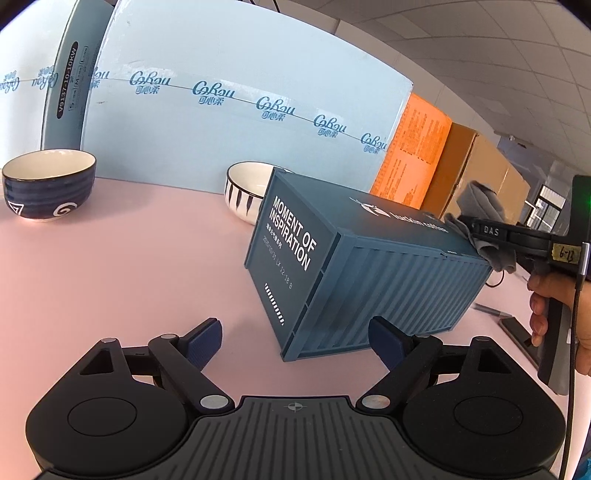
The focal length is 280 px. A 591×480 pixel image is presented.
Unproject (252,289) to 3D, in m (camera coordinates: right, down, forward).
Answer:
(-0.037, 0.030, 0.235)

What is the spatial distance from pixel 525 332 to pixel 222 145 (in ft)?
1.84

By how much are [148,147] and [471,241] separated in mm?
413

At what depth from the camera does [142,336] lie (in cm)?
15.3

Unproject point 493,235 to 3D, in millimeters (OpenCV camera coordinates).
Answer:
(187, -18, 211)

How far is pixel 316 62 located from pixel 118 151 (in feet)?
1.00

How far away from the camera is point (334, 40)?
0.31 metres

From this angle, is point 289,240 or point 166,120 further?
point 166,120

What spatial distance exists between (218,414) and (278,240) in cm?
14.4

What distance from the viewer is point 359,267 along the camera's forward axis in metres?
0.15

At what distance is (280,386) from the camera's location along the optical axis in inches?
6.29

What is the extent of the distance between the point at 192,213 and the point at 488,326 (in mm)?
431

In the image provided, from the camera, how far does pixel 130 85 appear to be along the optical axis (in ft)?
0.86

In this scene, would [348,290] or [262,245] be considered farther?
[262,245]

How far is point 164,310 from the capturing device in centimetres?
17.8

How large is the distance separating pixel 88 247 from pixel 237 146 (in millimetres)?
245

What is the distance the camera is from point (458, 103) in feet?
13.41

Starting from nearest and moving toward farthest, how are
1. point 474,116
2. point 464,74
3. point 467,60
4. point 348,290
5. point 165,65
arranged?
1. point 348,290
2. point 165,65
3. point 467,60
4. point 464,74
5. point 474,116

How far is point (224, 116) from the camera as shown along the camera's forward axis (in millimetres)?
333

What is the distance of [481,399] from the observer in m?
0.05

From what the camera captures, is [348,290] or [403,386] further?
[348,290]

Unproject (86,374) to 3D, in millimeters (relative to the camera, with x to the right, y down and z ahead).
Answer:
(-68, 39, 64)

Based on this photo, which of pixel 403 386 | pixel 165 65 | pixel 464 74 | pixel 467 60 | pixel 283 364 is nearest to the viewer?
pixel 403 386
